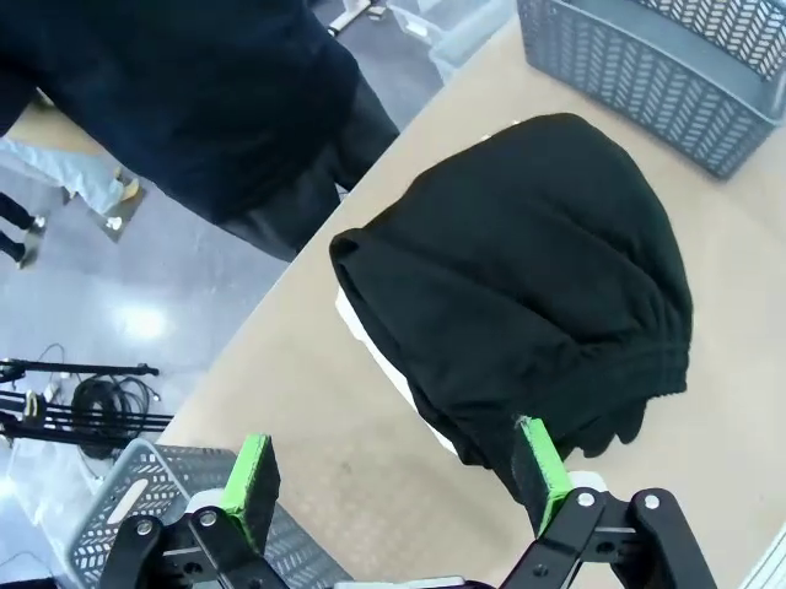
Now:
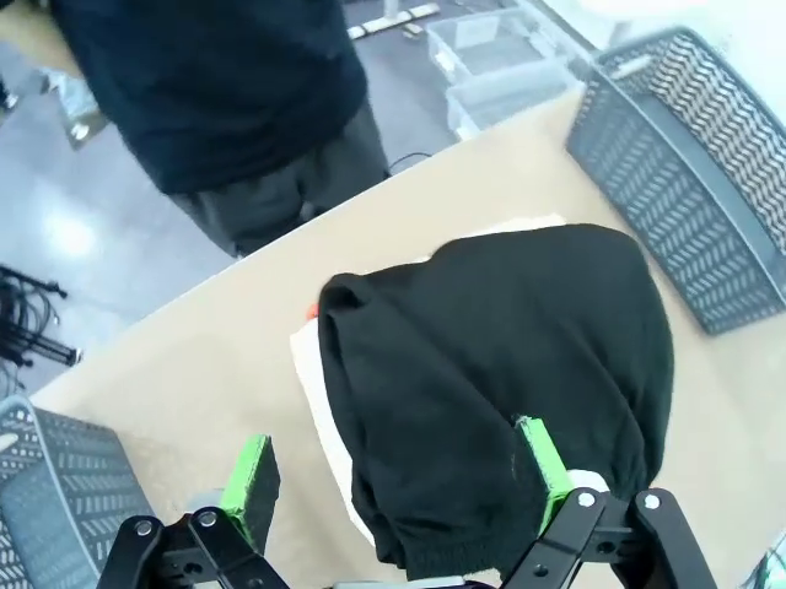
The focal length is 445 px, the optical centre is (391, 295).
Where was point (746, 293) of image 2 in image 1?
[732, 126]
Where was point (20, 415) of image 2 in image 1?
[143, 458]
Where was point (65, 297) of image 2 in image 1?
[157, 374]
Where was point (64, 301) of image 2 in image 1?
[157, 378]
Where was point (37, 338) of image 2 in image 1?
[145, 417]
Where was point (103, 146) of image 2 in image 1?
[141, 227]
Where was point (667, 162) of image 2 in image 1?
[610, 39]
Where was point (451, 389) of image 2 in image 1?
[450, 285]
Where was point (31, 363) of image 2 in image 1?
hidden
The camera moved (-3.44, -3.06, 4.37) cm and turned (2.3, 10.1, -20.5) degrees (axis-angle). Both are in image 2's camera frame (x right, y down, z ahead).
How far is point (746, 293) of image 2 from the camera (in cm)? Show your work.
In image 1: (732, 126)
Lens distortion: too large to triangulate
Depth by eye ~ 30.9 cm
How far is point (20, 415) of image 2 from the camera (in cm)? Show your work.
In image 1: (143, 458)
Lens distortion: too large to triangulate
Depth by eye ~ 24.7 cm
